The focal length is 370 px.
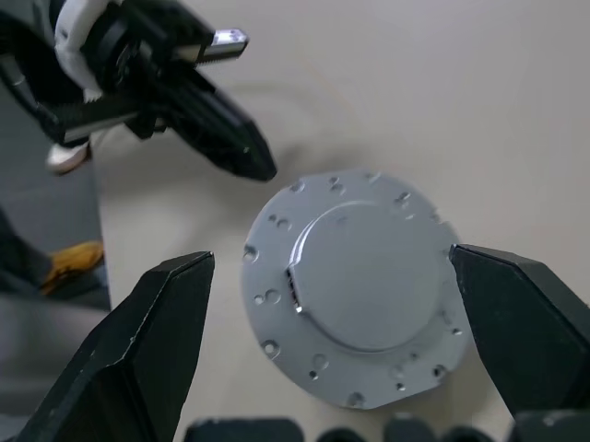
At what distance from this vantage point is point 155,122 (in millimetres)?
191

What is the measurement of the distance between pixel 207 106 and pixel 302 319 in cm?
10.8

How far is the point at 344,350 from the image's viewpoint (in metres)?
0.11

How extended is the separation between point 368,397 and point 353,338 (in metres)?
0.02

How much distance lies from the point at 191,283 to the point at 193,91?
11.6cm

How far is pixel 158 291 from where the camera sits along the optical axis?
0.07m

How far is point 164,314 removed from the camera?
6.9 cm

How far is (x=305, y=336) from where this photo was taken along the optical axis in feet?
0.37

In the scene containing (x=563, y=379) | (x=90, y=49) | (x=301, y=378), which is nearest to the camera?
(x=563, y=379)

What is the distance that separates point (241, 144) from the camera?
0.17 m

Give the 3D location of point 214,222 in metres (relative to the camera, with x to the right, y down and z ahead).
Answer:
(-0.048, 0.002, 0.227)

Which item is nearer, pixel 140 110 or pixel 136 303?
pixel 136 303

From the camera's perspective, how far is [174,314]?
0.07 meters

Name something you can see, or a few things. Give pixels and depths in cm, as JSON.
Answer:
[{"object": "lid", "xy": [355, 286], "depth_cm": 12.0}]

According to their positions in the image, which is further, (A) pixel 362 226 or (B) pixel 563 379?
(A) pixel 362 226

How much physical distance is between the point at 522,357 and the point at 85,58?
204 millimetres

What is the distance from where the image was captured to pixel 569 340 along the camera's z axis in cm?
6.1

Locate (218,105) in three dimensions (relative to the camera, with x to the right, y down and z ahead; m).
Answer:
(-0.034, -0.053, 0.170)
